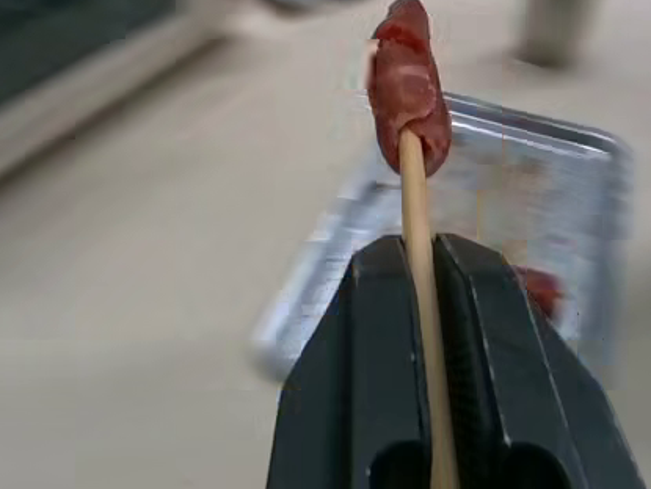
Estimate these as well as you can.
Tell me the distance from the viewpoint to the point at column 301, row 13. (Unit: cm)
48.2 centimeters
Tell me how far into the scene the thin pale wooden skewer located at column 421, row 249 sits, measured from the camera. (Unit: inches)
3.7 inches
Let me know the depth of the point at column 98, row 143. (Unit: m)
0.353 meters
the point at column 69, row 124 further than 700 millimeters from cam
no
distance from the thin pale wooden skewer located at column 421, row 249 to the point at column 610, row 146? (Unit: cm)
30.7 centimeters
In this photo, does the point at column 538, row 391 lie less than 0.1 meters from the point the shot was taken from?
yes
